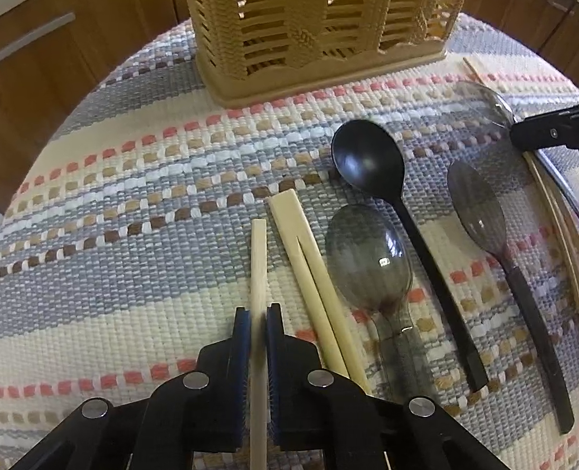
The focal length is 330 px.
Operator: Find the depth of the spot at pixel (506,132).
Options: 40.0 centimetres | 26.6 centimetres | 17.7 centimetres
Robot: 17.7 centimetres
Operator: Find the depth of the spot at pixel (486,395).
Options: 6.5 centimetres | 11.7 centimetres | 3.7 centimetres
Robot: 11.7 centimetres
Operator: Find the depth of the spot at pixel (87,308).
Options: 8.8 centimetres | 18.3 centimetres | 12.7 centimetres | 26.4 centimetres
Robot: 12.7 centimetres
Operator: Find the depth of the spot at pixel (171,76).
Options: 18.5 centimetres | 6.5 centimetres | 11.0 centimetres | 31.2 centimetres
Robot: 18.5 centimetres
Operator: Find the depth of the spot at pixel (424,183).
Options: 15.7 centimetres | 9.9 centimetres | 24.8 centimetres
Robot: 15.7 centimetres
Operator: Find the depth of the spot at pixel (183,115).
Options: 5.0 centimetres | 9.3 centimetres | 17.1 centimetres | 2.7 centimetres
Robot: 17.1 centimetres
